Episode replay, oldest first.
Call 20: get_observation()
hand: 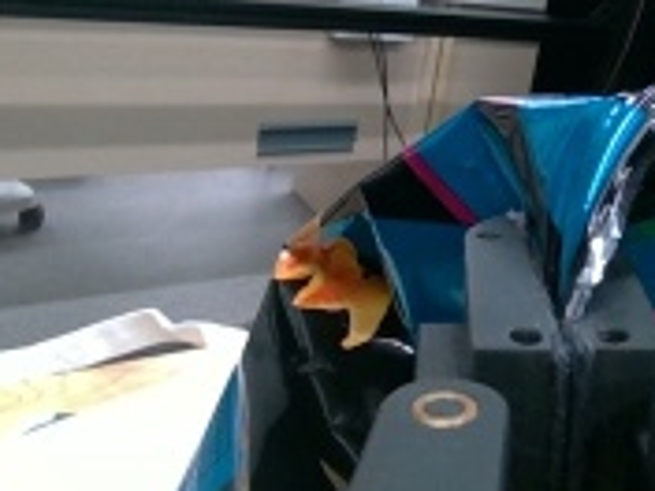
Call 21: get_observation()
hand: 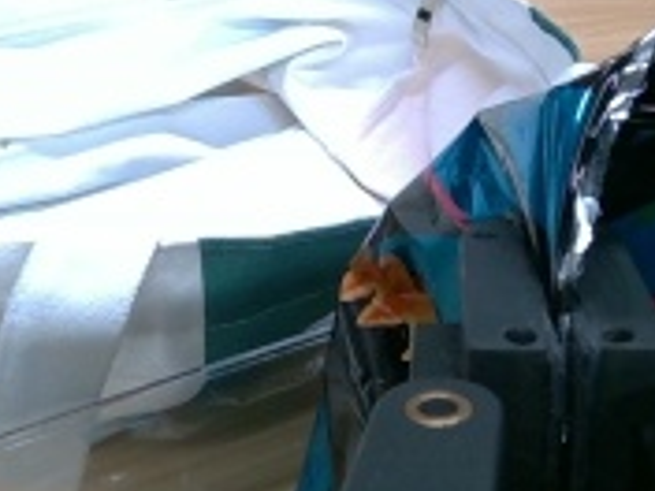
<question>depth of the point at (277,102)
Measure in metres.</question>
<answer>0.40 m.</answer>
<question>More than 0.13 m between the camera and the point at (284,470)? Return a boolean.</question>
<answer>True</answer>
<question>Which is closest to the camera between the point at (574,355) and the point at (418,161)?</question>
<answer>The point at (574,355).</answer>
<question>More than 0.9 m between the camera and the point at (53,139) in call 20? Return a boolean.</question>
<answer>True</answer>
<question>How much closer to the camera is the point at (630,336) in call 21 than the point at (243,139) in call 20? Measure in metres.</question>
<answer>1.47 m.</answer>
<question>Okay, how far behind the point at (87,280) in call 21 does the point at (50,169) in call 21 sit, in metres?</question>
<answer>0.17 m.</answer>
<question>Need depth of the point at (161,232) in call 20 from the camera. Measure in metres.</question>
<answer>1.96 m.</answer>
